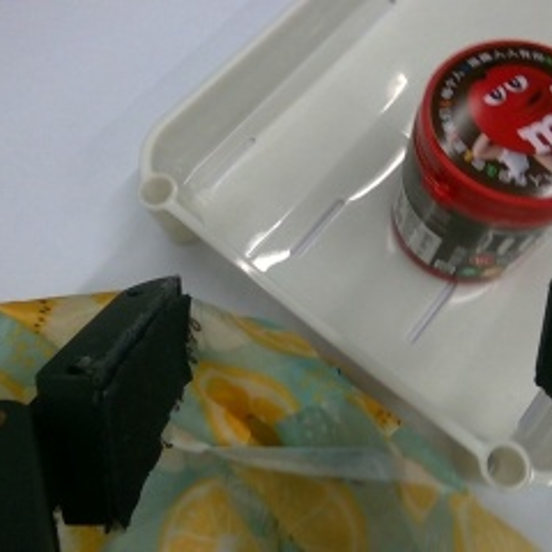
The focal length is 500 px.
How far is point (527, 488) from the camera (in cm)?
19.5
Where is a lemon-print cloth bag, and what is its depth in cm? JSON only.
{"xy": [293, 470], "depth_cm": 13.1}
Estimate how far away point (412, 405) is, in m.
0.173
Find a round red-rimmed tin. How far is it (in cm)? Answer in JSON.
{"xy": [514, 146], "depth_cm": 15.5}
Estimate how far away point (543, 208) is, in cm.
15.3
